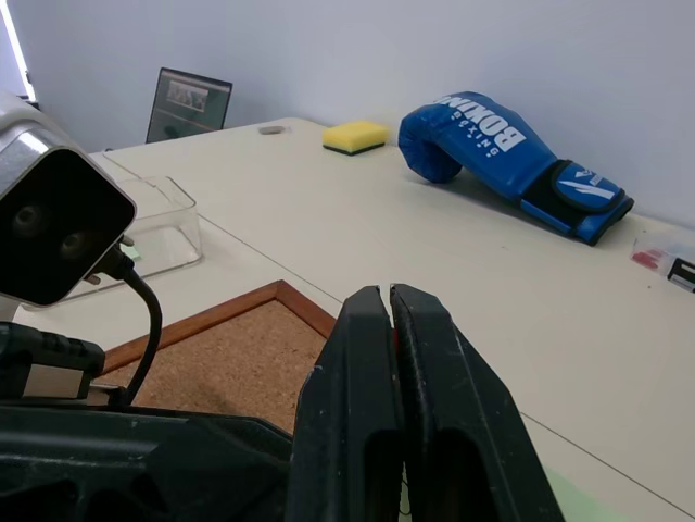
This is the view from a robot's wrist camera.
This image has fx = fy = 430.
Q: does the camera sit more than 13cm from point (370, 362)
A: no
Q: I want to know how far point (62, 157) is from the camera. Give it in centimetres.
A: 11.0cm
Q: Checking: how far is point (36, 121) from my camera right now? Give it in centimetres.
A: 11.2cm
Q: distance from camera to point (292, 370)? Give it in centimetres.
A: 26.6cm
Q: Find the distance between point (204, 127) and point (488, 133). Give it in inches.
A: 28.0in
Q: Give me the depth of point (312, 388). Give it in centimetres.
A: 6.7cm
